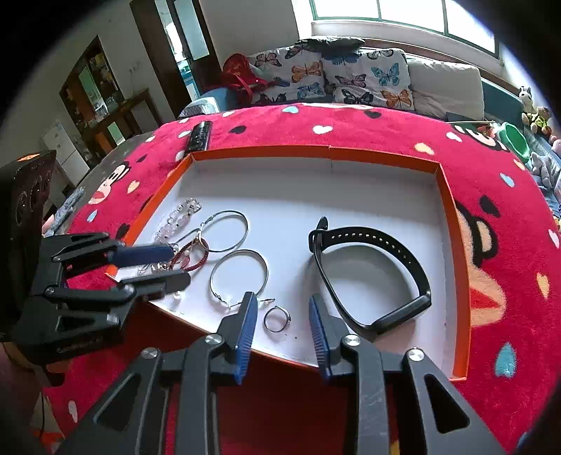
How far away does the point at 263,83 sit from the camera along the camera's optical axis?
1.204 meters

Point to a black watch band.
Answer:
(368, 231)

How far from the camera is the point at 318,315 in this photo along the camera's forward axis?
0.321ft

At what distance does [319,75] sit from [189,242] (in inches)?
62.00

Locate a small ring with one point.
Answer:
(286,316)

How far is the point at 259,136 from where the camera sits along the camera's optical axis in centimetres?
30.5

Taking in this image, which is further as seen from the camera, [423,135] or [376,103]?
[376,103]

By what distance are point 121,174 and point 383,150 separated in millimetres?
512

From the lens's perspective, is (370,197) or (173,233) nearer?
(370,197)

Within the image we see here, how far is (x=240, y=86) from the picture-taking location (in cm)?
118.0

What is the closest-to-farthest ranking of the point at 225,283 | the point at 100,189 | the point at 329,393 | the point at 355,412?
the point at 355,412 → the point at 329,393 → the point at 225,283 → the point at 100,189

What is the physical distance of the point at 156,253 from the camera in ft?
0.551

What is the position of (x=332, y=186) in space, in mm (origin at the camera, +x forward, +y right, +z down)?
(203, 50, -55)

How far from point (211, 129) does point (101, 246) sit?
1.034 ft

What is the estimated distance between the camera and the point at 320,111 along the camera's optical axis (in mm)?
329

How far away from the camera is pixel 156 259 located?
17.1 centimetres

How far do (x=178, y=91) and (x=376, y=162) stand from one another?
2836 mm

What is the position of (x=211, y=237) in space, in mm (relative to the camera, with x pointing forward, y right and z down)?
(197, -66, -5)

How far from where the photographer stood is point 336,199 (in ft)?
0.632
